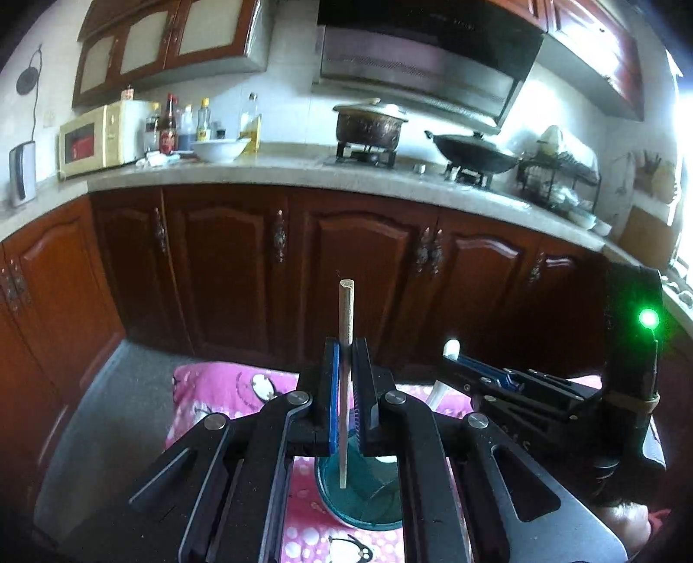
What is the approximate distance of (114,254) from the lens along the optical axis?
2.358ft

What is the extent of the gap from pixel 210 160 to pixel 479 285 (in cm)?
91.1

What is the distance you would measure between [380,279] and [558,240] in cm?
65.8

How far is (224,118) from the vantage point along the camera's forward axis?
0.978 meters

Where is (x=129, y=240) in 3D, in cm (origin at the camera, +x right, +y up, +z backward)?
(-72.9, 14.9, -69.3)

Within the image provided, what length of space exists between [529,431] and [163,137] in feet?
3.988

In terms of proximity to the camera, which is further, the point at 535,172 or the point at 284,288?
the point at 535,172

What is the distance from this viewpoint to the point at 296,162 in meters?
0.679

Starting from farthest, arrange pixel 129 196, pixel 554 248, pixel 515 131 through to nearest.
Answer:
pixel 515 131 → pixel 554 248 → pixel 129 196

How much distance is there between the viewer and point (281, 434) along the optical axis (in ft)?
0.208

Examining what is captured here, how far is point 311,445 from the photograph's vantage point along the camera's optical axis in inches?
2.63

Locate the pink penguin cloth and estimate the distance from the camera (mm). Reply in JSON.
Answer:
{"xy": [225, 390], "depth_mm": 331}

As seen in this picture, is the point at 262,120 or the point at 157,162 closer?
the point at 157,162

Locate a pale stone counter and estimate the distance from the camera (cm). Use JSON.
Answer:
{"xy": [260, 173], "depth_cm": 60.4}

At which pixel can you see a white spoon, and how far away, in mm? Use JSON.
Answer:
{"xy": [451, 349], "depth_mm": 182}

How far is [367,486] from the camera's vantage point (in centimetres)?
21.0

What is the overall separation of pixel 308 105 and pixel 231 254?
0.757 meters

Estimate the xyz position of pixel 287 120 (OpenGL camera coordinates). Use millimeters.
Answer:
(-245, 725, -1010)

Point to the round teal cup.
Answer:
[360,494]

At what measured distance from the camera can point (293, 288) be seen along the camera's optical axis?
2.611ft

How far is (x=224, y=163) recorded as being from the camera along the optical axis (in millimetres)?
622
